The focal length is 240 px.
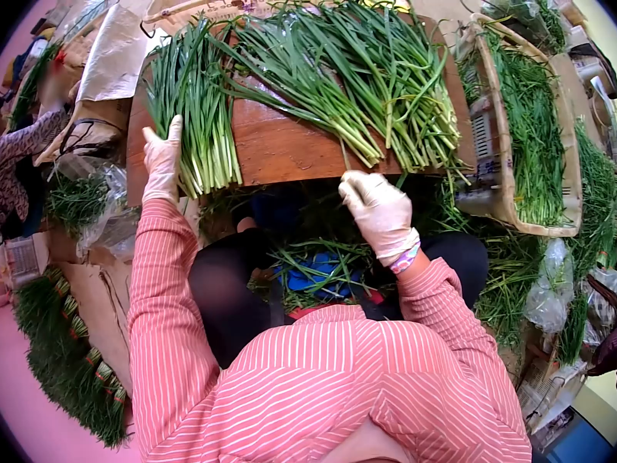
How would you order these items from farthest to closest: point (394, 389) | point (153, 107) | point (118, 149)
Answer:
point (118, 149)
point (153, 107)
point (394, 389)

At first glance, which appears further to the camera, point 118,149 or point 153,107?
point 118,149

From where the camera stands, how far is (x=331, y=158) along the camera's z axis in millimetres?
399

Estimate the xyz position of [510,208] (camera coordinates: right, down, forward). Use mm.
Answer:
(453, -53, 385)

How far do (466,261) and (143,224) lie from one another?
517 mm

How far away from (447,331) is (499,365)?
0.097 m

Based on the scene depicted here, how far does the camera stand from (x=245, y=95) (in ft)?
1.279

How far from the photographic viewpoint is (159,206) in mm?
291

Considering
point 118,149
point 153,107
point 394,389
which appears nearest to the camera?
point 394,389

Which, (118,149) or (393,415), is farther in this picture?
(118,149)

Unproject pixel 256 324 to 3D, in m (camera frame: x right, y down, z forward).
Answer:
(-0.093, 0.166, 0.393)

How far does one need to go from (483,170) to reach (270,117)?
0.555 meters

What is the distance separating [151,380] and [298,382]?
0.473 ft

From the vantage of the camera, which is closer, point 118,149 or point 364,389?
point 364,389

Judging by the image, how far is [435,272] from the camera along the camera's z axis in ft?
0.950

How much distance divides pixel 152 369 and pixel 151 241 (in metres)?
0.172

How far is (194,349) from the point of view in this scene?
22.2 centimetres

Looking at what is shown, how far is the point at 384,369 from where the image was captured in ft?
0.604

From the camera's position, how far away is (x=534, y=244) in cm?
68.0

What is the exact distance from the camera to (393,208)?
11.34 inches

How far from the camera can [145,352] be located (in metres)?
0.179

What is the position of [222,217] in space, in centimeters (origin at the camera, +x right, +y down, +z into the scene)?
(-29.9, -4.8, 78.2)

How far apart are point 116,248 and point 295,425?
1052 millimetres
